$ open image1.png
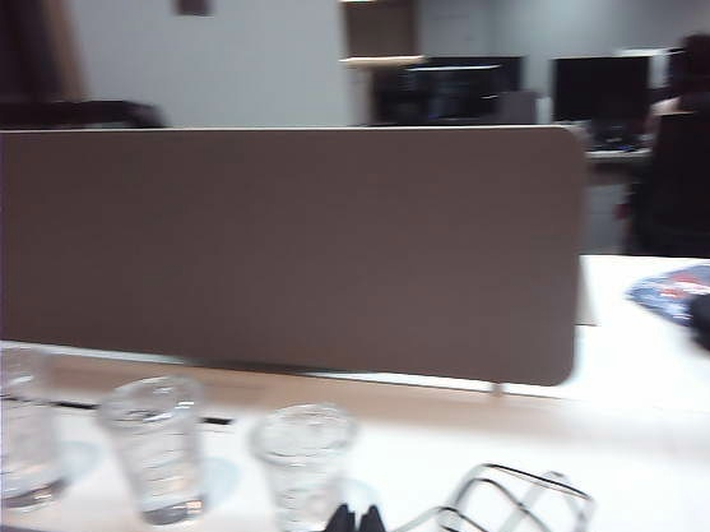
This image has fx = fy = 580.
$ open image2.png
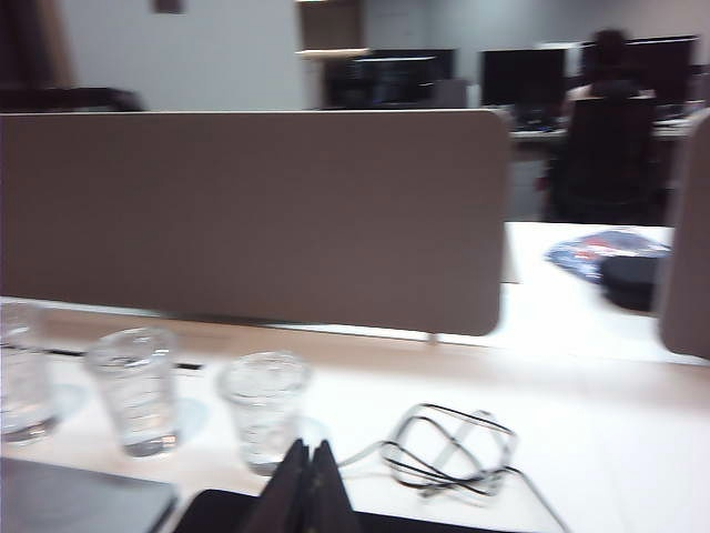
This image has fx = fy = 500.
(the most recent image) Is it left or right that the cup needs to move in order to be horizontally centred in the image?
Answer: Right
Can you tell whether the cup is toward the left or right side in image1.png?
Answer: Left
